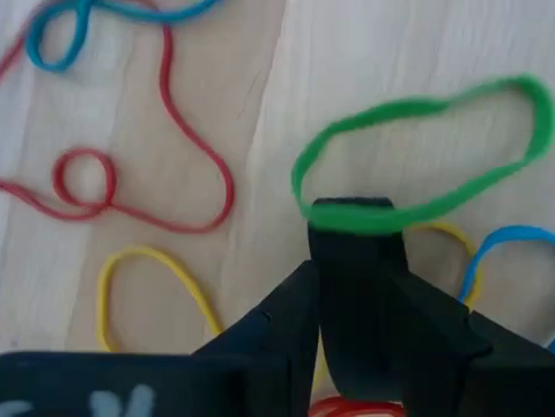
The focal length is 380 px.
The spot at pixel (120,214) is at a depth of 0.123 meters.
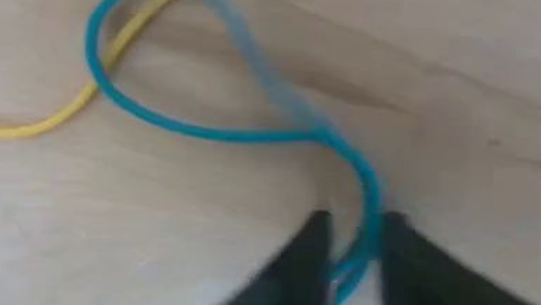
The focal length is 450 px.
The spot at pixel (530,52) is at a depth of 0.080 meters.
